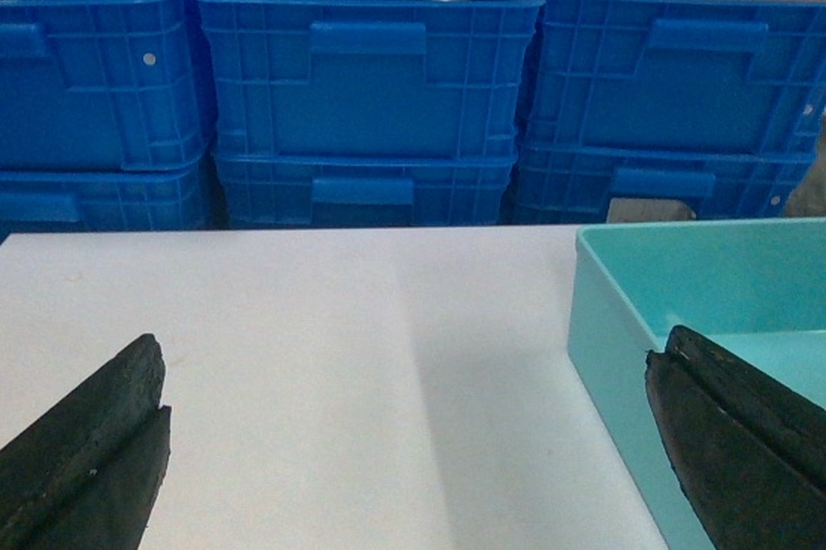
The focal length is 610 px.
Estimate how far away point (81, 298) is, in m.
0.502
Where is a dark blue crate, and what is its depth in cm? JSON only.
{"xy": [632, 72], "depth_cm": 60.2}
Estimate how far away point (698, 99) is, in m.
0.614
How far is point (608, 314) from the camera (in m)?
0.366
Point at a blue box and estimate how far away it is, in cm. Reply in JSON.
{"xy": [389, 72], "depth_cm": 56.5}
